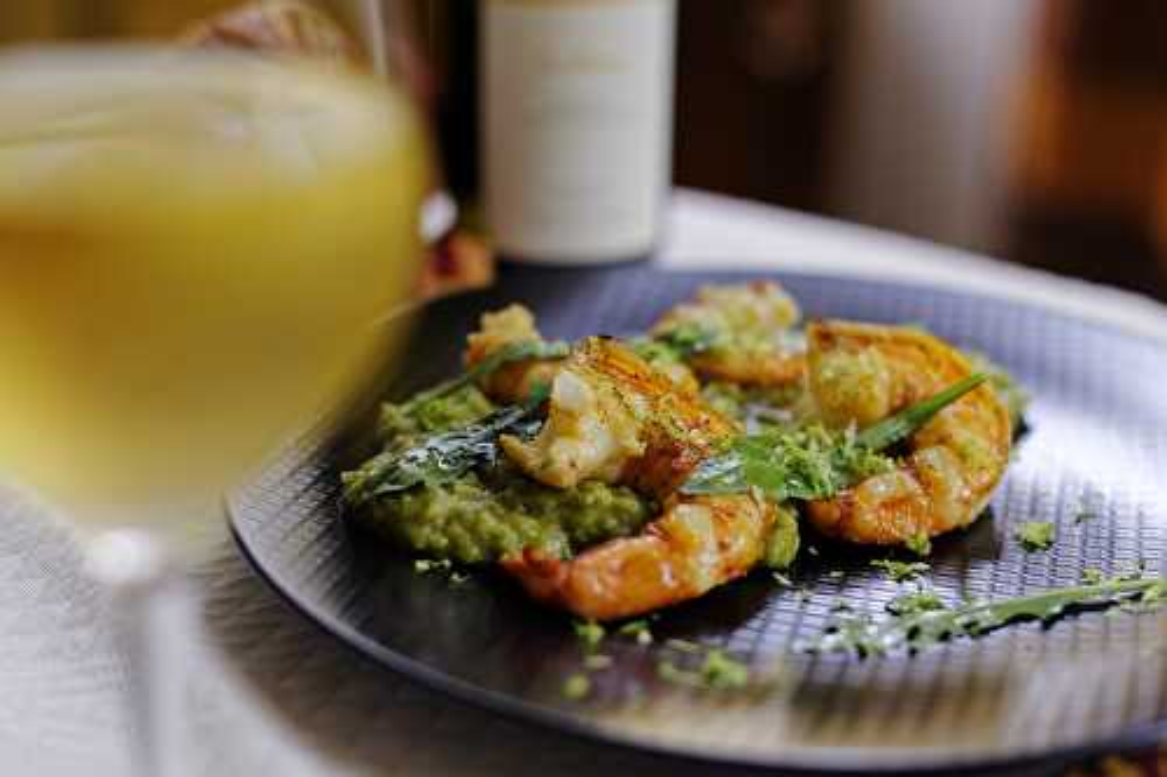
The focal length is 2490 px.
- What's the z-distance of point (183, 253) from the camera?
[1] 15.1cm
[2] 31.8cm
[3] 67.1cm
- 2
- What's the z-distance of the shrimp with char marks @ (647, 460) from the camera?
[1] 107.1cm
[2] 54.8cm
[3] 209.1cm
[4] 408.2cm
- 2
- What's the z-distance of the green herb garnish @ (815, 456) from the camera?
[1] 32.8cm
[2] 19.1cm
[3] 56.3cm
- 3
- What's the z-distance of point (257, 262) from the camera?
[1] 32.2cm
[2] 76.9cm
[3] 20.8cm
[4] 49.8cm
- 1
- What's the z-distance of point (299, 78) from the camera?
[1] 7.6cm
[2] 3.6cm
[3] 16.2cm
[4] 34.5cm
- 4
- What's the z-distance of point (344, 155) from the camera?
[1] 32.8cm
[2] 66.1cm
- 1
